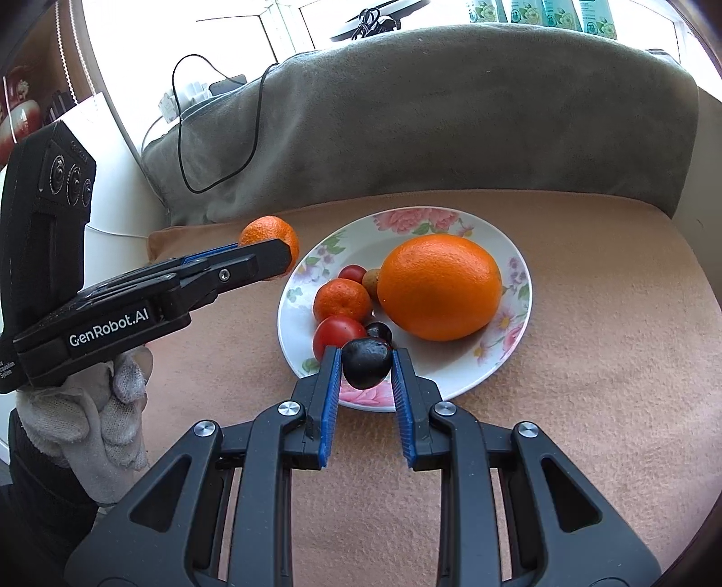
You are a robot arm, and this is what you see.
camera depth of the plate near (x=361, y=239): 25 centimeters.
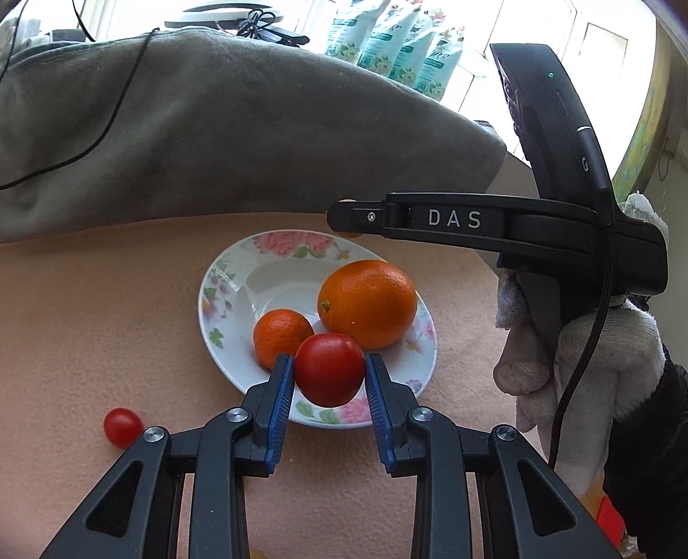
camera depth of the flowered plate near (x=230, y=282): 19 centimeters.
